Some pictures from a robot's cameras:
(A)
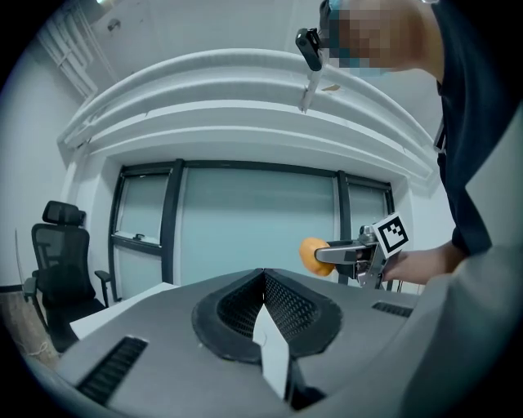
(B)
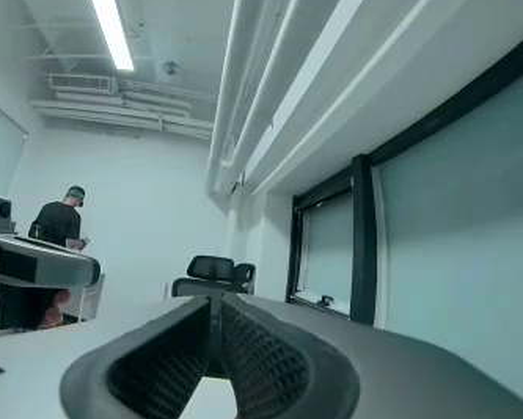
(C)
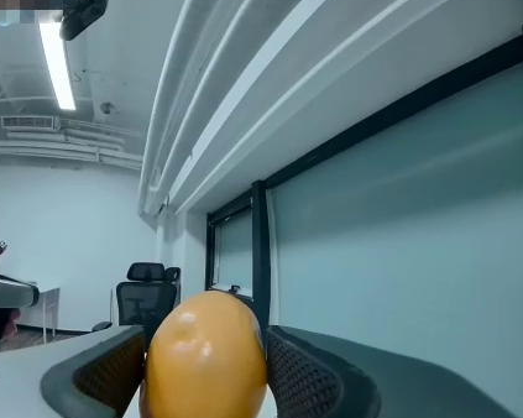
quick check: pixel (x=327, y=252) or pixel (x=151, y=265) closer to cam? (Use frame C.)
pixel (x=327, y=252)
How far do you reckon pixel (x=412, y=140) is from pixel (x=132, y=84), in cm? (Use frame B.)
314.6
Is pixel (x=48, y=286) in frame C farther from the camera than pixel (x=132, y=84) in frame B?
Nope
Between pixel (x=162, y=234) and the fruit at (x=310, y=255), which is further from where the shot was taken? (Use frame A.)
pixel (x=162, y=234)
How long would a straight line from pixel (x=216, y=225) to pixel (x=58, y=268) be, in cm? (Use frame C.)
245.8
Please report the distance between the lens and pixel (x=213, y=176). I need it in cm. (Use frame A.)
116.7
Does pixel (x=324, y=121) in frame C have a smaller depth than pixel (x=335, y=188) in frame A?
Yep
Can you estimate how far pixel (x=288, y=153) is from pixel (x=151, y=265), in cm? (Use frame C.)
143.9
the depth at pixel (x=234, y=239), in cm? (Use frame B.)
271.5
